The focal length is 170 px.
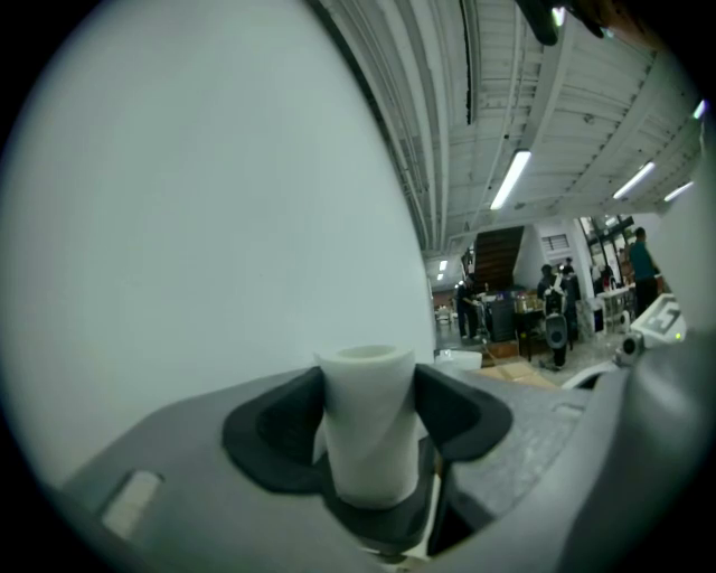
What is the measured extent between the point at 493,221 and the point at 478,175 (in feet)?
4.618

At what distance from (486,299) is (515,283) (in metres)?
1.250

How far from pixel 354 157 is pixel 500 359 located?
3452 millimetres

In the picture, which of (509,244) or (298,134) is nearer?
(298,134)

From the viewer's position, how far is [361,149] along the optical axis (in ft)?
1.356

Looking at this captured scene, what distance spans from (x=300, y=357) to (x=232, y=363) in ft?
0.176

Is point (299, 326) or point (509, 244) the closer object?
point (299, 326)

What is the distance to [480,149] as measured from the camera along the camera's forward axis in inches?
53.27

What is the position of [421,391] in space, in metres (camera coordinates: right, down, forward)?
(0.040, 0.070, 0.097)

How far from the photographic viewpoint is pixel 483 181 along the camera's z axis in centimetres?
185.5

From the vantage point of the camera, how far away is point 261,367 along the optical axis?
8.6cm

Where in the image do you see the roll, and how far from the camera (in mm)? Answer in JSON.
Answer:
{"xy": [367, 424], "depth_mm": 88}

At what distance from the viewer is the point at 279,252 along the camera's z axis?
0.115 m

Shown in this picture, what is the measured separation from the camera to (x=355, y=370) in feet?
0.305

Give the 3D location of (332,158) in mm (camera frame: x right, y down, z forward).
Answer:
(-44, -198, 226)

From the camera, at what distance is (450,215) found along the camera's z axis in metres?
2.649

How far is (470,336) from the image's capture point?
3.294 metres

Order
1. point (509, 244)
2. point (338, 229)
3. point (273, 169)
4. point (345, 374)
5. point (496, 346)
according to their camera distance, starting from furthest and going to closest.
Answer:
point (509, 244)
point (496, 346)
point (338, 229)
point (273, 169)
point (345, 374)
